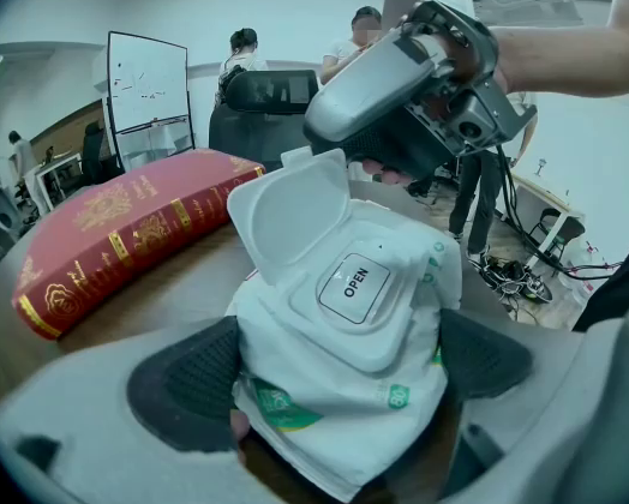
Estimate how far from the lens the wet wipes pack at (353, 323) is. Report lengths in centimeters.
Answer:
8.5 cm
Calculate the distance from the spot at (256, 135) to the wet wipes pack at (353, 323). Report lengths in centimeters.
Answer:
71.4 cm
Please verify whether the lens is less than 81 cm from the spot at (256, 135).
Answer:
Yes
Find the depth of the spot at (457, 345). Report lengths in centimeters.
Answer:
6.5 cm
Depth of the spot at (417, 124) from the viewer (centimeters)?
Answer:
11.7 cm
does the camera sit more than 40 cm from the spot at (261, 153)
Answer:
Yes
